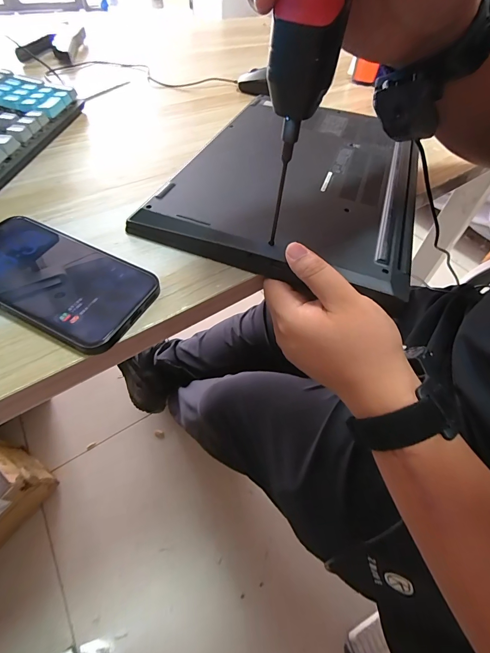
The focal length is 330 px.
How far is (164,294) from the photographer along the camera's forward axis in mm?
252

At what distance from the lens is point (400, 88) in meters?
0.195

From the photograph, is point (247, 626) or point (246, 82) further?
point (247, 626)

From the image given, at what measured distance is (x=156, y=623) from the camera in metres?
0.711

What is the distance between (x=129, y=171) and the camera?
0.339m

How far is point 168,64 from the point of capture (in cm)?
53.6

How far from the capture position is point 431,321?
418mm

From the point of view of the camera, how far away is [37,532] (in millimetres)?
775

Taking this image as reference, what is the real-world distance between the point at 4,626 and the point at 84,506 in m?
0.200

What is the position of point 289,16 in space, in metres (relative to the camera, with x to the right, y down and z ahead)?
(0.020, -0.141, 0.129)

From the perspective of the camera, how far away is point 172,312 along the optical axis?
24.4cm

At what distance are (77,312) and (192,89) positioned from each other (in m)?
0.448

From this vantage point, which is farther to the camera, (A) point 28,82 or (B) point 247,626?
(B) point 247,626

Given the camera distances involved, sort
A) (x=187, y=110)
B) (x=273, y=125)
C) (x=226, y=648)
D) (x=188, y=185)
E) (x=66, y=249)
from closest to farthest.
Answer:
1. (x=66, y=249)
2. (x=188, y=185)
3. (x=273, y=125)
4. (x=187, y=110)
5. (x=226, y=648)

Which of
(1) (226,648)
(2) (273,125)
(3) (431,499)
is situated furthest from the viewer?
(1) (226,648)

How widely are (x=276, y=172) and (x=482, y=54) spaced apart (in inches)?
6.81

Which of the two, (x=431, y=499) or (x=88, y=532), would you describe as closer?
(x=431, y=499)

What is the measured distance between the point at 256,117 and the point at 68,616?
3.009 feet

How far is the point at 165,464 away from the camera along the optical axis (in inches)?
33.92

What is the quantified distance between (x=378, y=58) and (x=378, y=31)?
0.072ft

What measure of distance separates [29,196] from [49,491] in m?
0.702

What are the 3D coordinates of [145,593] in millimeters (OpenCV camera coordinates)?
(-192, 507, 729)

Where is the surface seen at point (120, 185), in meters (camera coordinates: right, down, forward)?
(-0.129, -0.151, 0.326)
